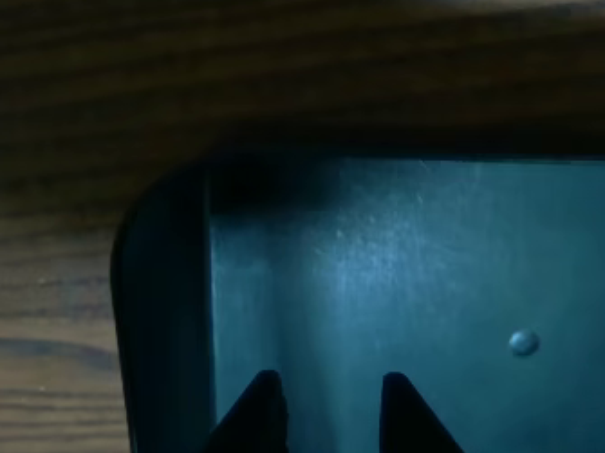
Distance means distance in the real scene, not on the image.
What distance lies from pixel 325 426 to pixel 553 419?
0.065m

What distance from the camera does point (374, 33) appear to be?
0.122m

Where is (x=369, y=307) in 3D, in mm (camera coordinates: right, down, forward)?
(17, 20, 147)

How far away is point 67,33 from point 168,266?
5.2cm

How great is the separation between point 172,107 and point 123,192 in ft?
0.075

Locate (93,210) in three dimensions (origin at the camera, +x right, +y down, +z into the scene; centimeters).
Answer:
(-4.7, -0.4, 13.4)

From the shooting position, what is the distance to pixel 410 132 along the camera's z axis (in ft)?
0.429

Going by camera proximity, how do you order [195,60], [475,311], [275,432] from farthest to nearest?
[475,311] → [195,60] → [275,432]

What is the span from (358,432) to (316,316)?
39mm

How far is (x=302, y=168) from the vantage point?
131mm

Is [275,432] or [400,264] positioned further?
[400,264]

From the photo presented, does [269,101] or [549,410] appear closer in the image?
[269,101]

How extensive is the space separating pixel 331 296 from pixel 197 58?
6.4cm

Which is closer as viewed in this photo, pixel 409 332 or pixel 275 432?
pixel 275 432

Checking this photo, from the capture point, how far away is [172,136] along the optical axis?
0.129 m

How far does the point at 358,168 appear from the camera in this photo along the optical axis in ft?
0.432

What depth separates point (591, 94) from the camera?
13.0 centimetres

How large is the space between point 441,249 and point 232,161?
0.054 metres

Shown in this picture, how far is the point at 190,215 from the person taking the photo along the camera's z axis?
13.1 centimetres

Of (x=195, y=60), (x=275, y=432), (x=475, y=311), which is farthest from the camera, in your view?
(x=475, y=311)

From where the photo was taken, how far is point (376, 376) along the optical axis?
156 millimetres

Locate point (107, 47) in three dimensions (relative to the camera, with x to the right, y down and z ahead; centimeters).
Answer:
(-4.0, -3.7, 12.1)

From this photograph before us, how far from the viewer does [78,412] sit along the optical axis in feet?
0.514
